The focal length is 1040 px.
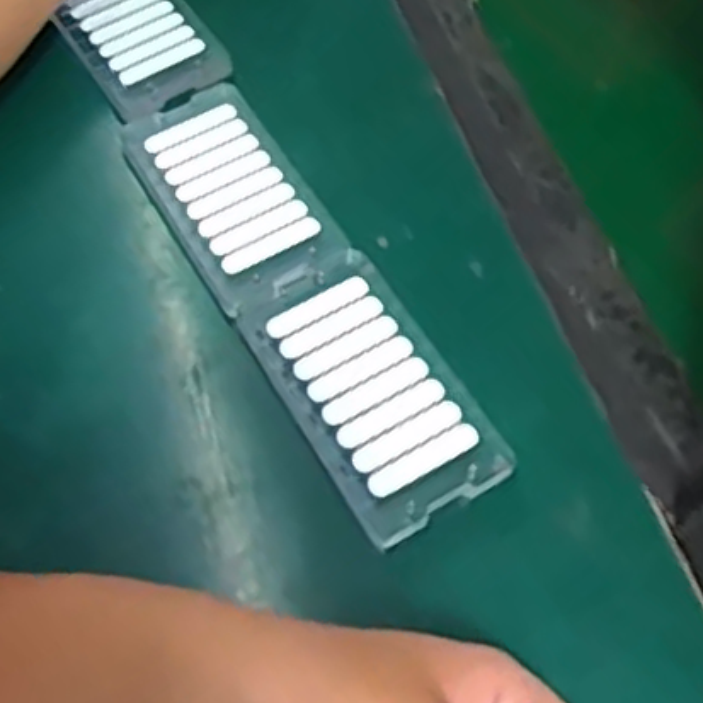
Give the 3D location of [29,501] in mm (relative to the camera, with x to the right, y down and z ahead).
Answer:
(-137, 64, 443)

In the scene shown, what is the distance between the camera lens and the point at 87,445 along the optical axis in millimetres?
457

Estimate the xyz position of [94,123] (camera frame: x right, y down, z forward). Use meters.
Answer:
(-0.134, -0.118, 0.522)

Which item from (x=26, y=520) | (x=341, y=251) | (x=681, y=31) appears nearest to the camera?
(x=26, y=520)

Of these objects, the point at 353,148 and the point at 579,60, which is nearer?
the point at 353,148

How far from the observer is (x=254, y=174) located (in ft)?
1.687

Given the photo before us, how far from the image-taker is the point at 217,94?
1.750 feet

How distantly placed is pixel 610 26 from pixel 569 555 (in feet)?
1.222

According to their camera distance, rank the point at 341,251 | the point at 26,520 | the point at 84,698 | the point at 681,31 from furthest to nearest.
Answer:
the point at 681,31
the point at 341,251
the point at 26,520
the point at 84,698

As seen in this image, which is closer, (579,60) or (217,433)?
(217,433)

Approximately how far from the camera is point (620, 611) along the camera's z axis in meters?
0.442

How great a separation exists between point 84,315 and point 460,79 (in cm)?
24.2

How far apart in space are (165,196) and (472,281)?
0.156 m

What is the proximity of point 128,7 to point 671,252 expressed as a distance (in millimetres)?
322

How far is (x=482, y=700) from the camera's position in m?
0.338

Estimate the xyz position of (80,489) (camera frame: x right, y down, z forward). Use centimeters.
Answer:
(-11.6, 5.9, 44.7)

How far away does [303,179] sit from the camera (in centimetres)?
51.6

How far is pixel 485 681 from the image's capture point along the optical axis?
341 millimetres

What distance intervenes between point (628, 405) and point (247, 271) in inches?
7.03

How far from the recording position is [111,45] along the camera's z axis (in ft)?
1.781

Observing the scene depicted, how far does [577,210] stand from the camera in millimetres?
528

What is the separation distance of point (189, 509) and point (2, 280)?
0.480 feet

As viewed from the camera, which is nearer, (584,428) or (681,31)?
(584,428)
